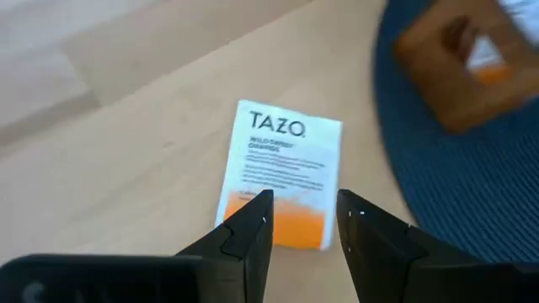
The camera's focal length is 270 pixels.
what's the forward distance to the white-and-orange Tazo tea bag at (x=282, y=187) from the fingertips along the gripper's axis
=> Around 4.6 centimetres to go.
